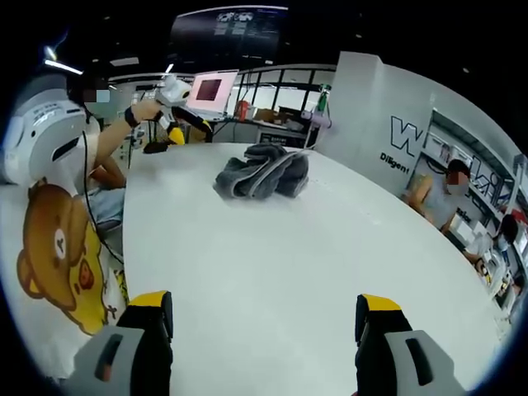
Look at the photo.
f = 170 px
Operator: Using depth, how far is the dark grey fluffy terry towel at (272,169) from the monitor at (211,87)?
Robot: The monitor at (211,87) lies at a distance from the dark grey fluffy terry towel at (272,169) of about 63.6 cm.
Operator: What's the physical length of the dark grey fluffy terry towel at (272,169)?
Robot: The estimate for the length of the dark grey fluffy terry towel at (272,169) is 22.2 cm.
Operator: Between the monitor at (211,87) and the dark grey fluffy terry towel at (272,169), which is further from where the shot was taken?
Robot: Of the dark grey fluffy terry towel at (272,169) and the monitor at (211,87), the camera is farther from the monitor.
